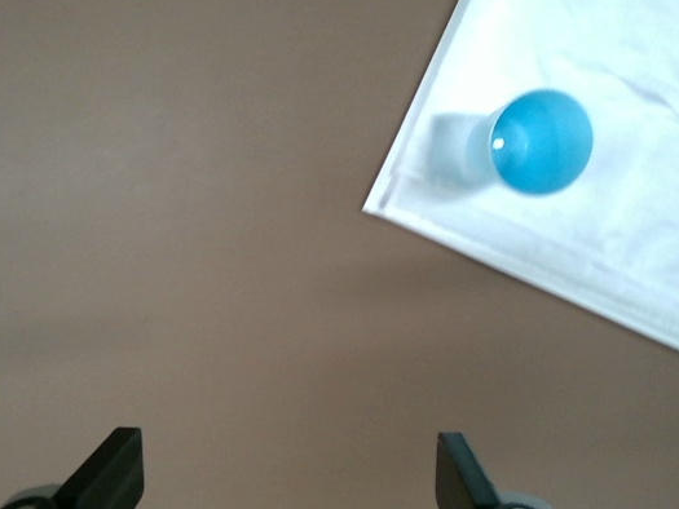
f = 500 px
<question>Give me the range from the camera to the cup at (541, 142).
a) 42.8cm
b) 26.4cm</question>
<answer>a) 42.8cm</answer>
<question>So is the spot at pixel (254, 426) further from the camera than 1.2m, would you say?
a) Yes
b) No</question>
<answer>b) No</answer>
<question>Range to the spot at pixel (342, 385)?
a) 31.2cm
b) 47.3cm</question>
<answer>b) 47.3cm</answer>
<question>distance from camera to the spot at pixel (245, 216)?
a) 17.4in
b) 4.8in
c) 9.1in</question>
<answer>a) 17.4in</answer>
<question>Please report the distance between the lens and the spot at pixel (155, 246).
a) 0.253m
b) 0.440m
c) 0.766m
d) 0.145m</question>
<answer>b) 0.440m</answer>
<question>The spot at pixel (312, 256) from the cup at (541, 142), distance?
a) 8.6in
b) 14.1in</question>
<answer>a) 8.6in</answer>
